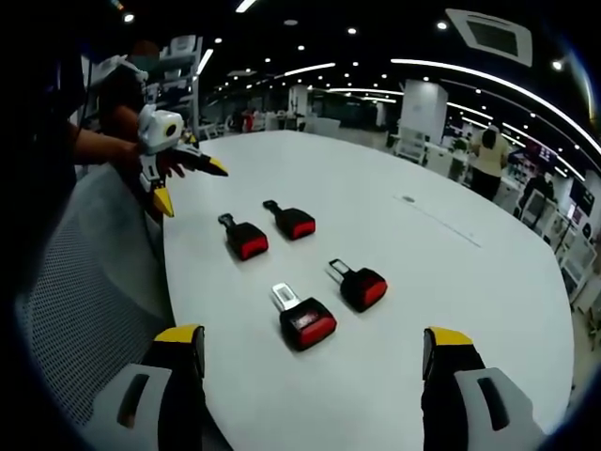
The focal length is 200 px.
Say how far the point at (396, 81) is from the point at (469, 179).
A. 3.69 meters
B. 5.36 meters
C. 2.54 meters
A
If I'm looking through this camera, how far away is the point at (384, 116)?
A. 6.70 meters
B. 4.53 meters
B
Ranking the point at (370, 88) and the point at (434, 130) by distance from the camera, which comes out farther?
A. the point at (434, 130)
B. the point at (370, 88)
B
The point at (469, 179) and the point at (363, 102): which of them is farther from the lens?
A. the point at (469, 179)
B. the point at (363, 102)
B
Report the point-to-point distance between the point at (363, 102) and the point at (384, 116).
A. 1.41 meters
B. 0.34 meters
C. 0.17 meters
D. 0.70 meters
D
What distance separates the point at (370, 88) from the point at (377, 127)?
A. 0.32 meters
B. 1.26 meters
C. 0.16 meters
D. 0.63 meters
B
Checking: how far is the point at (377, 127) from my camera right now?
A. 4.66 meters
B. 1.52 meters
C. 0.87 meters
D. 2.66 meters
A
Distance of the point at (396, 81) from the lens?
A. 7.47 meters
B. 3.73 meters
B
